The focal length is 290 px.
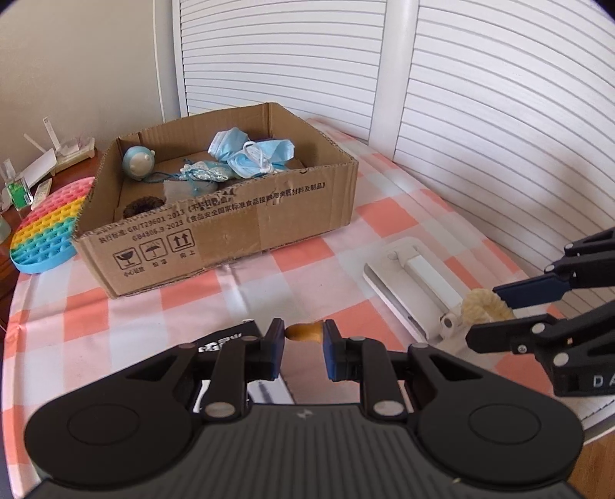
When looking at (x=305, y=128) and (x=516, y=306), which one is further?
(x=305, y=128)

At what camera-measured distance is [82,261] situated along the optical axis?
255 mm

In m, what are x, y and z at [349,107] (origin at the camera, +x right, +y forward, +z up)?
(0.085, 0.487, 0.285)

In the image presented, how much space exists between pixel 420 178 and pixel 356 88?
0.20m

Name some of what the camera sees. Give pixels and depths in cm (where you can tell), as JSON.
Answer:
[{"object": "pale blue round toy", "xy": [138, 161], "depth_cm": 31.4}, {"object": "dark fuzzy hair tie", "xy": [144, 205]}, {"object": "silvery blue trinket", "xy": [204, 173], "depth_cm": 29.9}, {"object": "cardboard box", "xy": [246, 230], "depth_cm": 24.0}, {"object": "rainbow pop-it mat", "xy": [46, 230]}]

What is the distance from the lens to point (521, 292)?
0.475 feet

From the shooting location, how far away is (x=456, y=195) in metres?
0.41

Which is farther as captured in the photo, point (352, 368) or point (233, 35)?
point (233, 35)

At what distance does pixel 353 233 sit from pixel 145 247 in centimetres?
20.2

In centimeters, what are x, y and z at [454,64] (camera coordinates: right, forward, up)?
(21.0, 29.2, 27.1)

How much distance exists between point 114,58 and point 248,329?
0.94 m

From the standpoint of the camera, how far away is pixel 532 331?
98 mm

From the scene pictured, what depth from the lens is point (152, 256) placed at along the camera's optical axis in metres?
0.21

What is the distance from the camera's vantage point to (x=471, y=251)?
279mm

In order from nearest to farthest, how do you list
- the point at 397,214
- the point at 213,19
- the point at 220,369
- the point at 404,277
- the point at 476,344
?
the point at 220,369
the point at 476,344
the point at 404,277
the point at 397,214
the point at 213,19

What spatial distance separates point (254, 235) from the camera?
0.814ft

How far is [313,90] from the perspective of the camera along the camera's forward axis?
51.2cm

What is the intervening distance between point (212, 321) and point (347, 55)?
486mm
